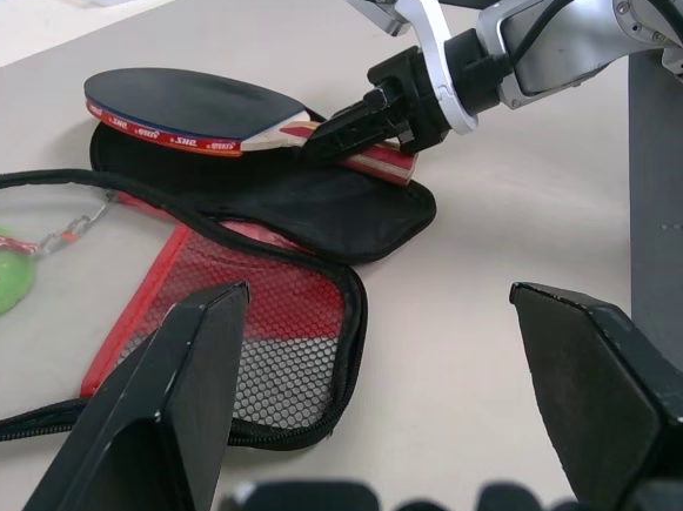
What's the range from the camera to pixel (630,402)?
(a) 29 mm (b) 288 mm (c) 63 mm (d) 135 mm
c
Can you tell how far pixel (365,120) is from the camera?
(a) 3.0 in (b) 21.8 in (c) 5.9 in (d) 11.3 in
d
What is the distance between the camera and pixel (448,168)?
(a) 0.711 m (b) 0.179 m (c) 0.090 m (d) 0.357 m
d
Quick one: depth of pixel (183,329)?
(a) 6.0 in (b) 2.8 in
b
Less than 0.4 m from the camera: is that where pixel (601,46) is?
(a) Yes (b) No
a
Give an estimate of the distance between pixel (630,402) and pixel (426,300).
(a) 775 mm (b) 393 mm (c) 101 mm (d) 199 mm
d
